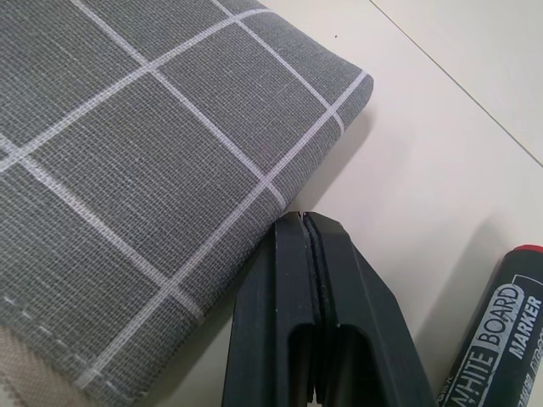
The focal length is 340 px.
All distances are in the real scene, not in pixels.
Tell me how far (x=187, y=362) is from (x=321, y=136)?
69mm

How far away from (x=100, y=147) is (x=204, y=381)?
2.34 inches

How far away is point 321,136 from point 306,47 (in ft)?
0.112

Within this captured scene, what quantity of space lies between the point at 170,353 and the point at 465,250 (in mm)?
105

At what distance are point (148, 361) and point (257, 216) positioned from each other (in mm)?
38

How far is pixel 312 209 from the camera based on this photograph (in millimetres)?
109

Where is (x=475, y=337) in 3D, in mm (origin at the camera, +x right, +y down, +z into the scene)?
(60, 39, 97)

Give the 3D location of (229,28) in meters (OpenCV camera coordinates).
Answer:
(-0.011, -0.051, 0.097)

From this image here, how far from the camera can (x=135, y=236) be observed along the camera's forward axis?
0.229 ft

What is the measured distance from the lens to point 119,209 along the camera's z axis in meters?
0.070

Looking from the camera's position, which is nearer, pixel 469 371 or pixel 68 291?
pixel 68 291

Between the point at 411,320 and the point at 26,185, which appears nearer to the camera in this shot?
the point at 26,185

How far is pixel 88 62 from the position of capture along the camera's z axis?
0.255ft

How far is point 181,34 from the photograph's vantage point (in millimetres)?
90

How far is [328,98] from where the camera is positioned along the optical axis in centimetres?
10.2

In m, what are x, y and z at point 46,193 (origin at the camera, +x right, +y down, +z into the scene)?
(-0.044, -0.002, 0.066)

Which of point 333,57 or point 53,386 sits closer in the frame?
point 53,386

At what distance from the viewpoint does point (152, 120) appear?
7.9cm

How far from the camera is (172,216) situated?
7.4 cm

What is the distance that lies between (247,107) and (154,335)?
0.196 ft

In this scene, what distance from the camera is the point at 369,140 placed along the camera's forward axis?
129 mm
